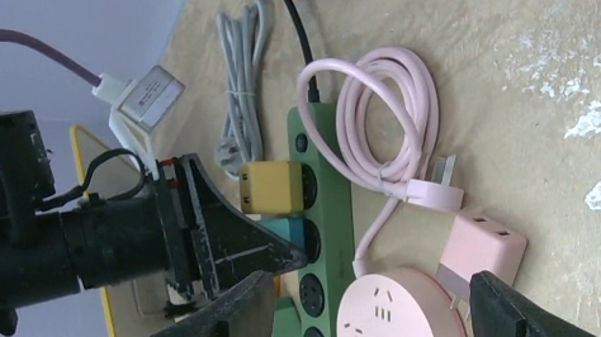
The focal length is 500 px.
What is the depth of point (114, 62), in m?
0.776
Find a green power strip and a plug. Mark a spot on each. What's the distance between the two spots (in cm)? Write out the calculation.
Green power strip: pixel (326, 276), depth ≈ 39.4 cm
Plug: pixel (482, 245), depth ≈ 27.9 cm
Offset across the image ≈ 10.3 cm
Depth offset = 39.4 - 27.9 = 11.5 cm
Straight-line distance = sqrt(offset across the image^2 + depth offset^2) = sqrt(10.3^2 + 11.5^2) = 15.4 cm
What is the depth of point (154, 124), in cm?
33.1
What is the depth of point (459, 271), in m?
0.292
